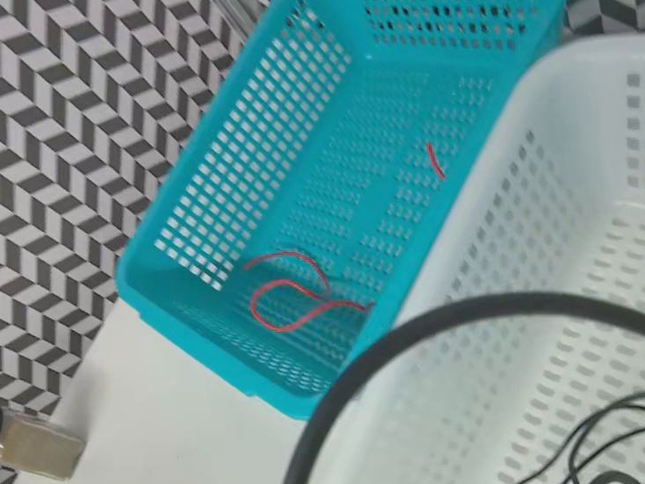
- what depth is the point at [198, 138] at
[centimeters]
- 52.1 cm.
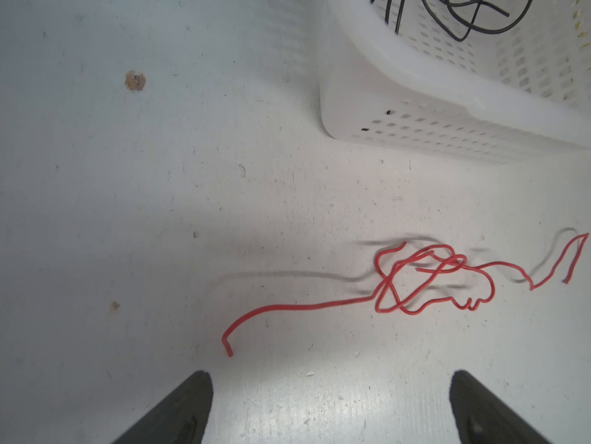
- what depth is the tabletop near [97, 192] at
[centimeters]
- 15.2 cm.
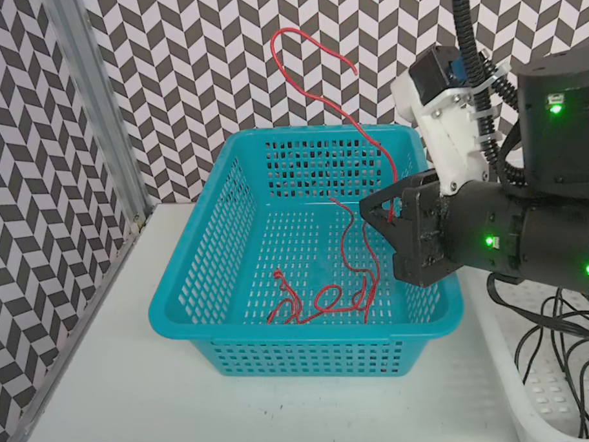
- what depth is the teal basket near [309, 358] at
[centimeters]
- 40.2 cm.
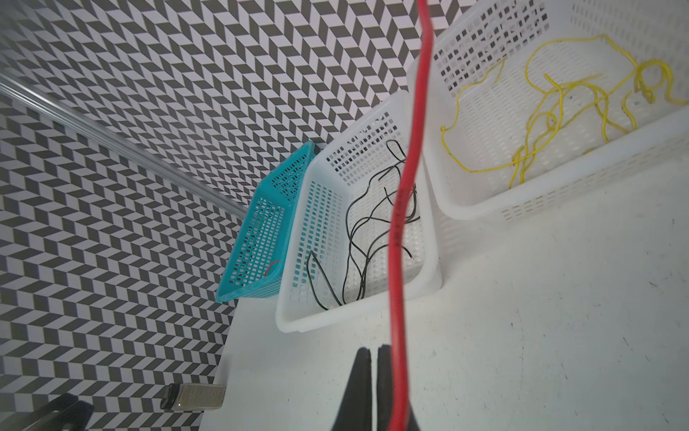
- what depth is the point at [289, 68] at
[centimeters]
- 48.0 cm.
